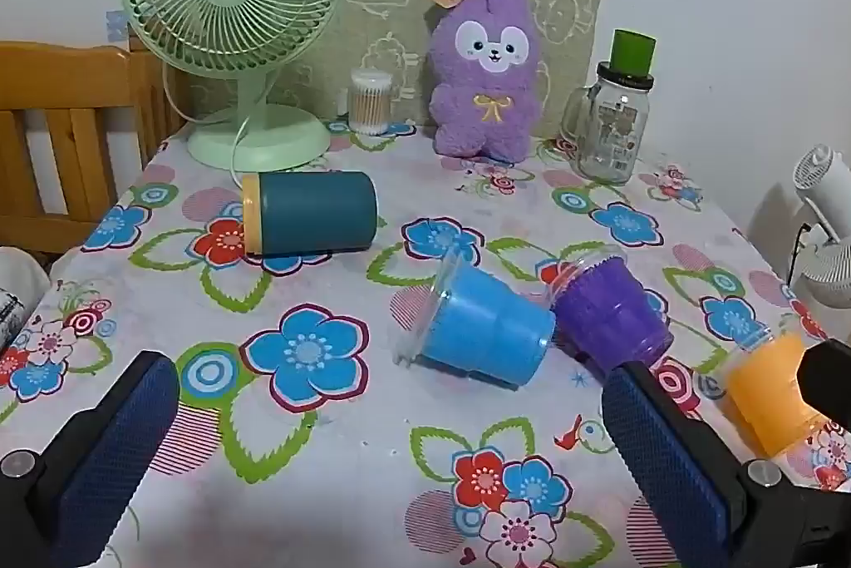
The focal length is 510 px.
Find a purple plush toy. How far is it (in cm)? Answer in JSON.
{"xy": [485, 73], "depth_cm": 58.1}
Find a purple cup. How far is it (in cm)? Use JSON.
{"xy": [612, 314], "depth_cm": 30.7}
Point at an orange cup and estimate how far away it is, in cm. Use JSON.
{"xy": [769, 391], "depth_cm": 24.9}
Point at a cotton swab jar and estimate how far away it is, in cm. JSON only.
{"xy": [371, 101], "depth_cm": 64.7}
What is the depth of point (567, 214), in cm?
52.4
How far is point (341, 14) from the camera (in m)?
0.636
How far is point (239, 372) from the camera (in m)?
0.309
